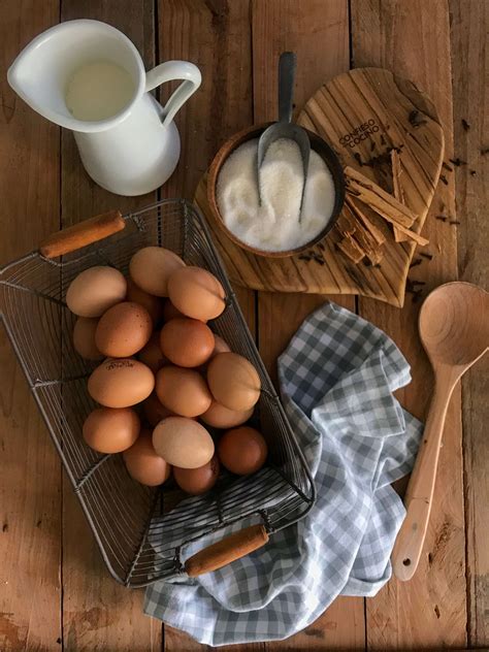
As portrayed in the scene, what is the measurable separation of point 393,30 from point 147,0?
0.29 meters

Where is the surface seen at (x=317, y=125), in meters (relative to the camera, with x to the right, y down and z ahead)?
(0.08, -0.23, 0.75)

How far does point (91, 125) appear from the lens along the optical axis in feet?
1.89

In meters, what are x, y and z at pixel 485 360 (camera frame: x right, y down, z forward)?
(0.27, 0.04, 0.75)

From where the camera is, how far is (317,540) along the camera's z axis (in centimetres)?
68

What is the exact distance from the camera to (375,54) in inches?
30.4

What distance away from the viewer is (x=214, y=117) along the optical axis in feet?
2.49

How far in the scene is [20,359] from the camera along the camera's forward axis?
61 centimetres

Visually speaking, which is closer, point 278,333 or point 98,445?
point 98,445

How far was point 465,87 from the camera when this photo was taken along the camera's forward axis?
77 cm

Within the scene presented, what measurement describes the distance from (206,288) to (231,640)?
0.37 meters

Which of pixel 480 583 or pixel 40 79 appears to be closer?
pixel 40 79

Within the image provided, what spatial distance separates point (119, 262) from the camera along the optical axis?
2.39ft

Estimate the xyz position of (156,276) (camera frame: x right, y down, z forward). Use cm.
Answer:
(-9, -5, 64)

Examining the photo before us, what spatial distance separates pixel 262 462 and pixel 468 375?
0.26 meters

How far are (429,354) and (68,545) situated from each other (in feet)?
1.48

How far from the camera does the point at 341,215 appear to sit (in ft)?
2.38

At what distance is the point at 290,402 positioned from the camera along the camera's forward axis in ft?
2.32

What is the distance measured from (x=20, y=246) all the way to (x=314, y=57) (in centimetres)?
40

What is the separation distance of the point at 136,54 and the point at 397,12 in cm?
36
